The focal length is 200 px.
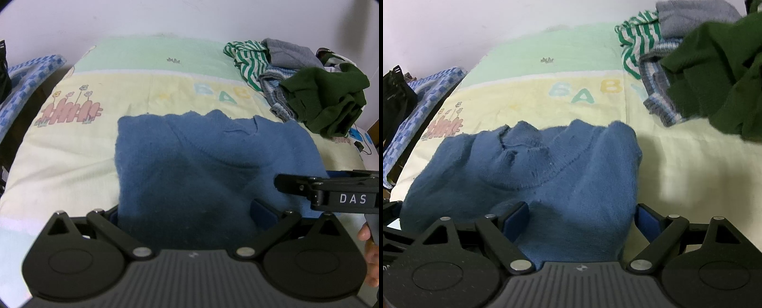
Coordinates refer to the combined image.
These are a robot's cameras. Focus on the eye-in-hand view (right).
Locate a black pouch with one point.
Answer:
(385, 106)

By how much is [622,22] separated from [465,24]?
1.605ft

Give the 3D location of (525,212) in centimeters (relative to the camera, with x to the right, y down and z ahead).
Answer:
(-3.1, 3.7, 12.6)

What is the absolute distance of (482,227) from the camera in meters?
0.08

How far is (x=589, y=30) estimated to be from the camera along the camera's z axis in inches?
18.03

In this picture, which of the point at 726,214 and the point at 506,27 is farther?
the point at 506,27

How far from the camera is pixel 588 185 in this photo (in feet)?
0.47

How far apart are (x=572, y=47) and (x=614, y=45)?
0.10 m

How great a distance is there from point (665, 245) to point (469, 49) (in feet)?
2.53

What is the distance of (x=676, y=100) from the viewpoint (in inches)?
8.99

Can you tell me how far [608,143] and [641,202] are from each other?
0.08 m

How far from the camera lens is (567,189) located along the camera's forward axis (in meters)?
0.15

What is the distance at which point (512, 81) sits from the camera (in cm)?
38.5

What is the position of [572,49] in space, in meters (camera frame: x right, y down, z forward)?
(-0.001, -0.231, 0.413)

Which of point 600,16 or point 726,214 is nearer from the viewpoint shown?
point 726,214

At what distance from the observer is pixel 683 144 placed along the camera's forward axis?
0.22 metres

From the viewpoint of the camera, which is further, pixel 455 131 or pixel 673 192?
pixel 455 131

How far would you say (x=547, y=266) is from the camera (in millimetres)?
56
